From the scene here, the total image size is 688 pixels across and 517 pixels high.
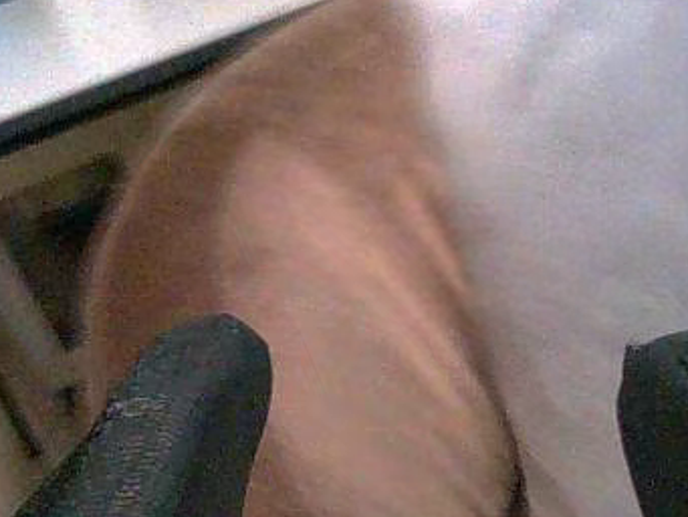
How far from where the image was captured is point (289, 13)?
0.717m

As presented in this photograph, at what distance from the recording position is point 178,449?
0.069 metres

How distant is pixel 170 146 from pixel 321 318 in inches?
6.90

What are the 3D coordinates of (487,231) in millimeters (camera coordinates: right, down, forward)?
(103, -19, 590)

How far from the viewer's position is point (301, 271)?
49.5 cm

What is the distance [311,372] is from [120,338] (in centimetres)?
10.7

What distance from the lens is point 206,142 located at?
1.840 ft

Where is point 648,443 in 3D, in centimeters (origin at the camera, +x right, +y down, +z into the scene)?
(3.4, 2.1, 9.2)

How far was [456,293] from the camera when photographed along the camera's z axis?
0.578 meters

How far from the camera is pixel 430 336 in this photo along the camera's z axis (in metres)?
0.552

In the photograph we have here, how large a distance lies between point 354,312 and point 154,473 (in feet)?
1.436

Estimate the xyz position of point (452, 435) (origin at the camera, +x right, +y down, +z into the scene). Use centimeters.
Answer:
(7.0, 11.3, 52.6)

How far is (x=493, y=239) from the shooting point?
588mm

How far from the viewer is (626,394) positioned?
0.099 m

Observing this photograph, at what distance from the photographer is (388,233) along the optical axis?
0.559 meters

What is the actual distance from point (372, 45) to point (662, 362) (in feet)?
1.828

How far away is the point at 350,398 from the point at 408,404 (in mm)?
56
